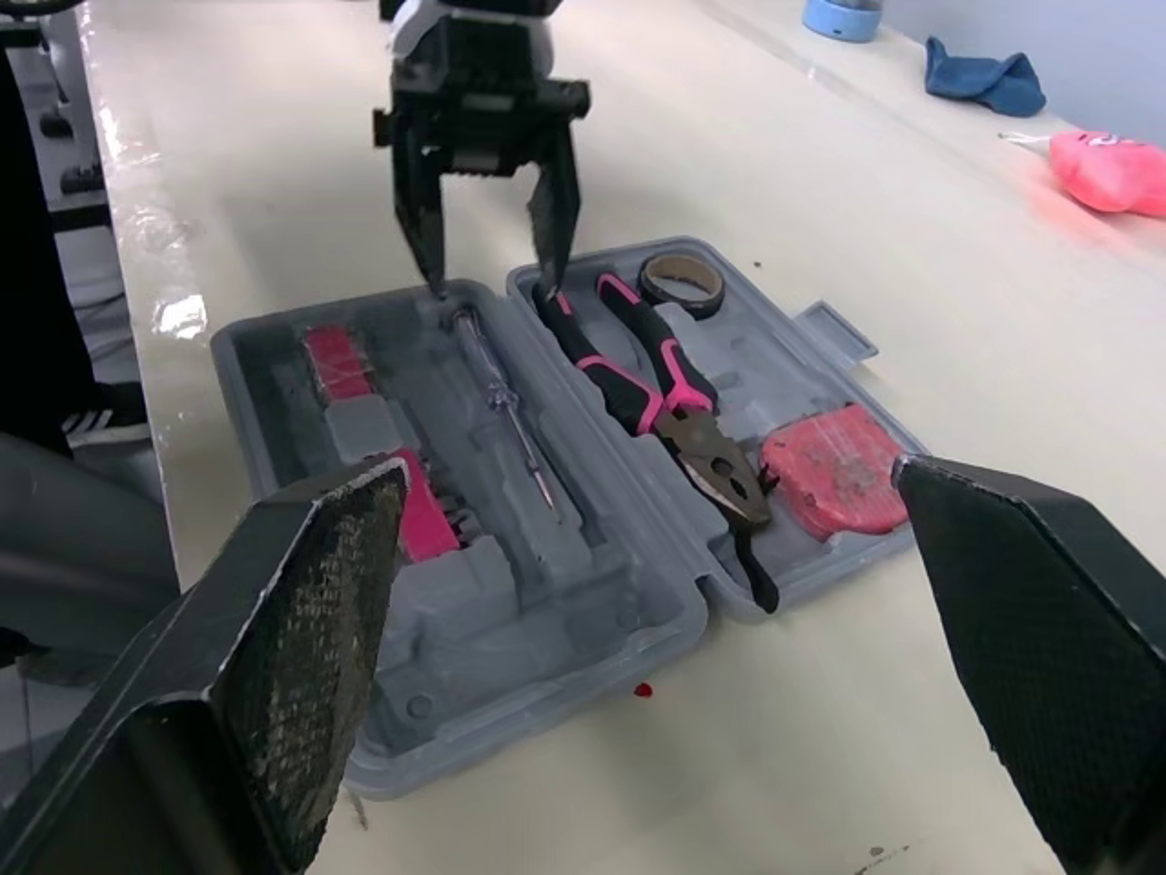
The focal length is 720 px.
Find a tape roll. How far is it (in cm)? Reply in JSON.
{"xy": [684, 281], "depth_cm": 35.9}
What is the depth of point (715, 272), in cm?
35.7
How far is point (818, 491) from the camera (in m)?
0.27
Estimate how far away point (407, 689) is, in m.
0.21
